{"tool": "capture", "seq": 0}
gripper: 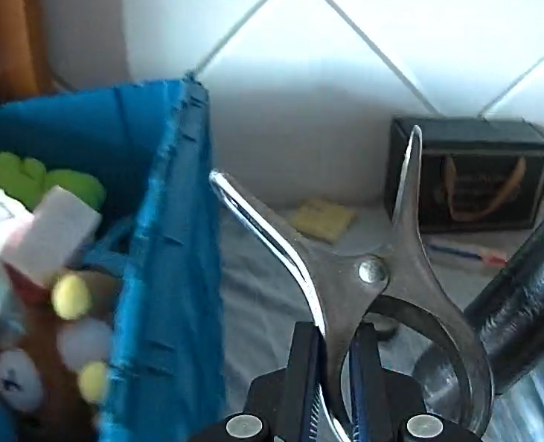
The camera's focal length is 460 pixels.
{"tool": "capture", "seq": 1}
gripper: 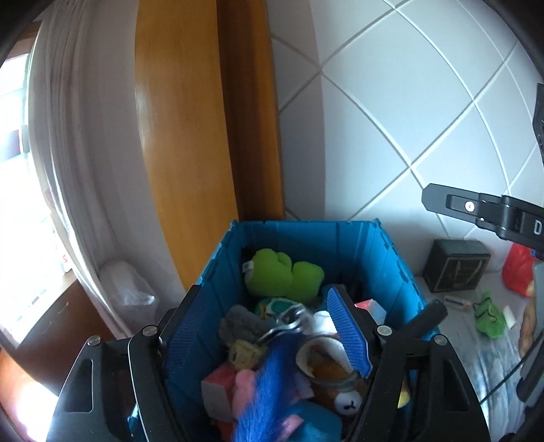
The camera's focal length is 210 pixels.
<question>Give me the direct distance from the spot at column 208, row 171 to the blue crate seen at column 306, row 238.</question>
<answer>324 millimeters</answer>
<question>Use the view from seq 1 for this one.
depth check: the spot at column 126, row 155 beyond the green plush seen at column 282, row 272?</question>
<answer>Yes</answer>
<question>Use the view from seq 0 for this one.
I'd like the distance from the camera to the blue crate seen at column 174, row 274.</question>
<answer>294 millimeters</answer>
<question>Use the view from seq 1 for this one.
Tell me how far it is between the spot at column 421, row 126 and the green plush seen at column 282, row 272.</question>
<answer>638 millimeters</answer>
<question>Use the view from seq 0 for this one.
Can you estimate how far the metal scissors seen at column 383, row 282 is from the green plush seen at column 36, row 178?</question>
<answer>610 millimeters</answer>
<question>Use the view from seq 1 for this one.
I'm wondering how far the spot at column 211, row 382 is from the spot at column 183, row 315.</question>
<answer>283 millimeters</answer>
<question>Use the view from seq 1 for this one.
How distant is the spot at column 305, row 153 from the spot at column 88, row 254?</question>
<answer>1052 millimeters</answer>
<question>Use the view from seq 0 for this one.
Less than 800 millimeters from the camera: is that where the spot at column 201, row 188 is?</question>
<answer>Yes</answer>
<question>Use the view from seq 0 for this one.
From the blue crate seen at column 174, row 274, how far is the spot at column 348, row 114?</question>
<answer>581 millimeters</answer>
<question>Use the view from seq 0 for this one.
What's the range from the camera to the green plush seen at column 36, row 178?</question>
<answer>606 millimeters</answer>
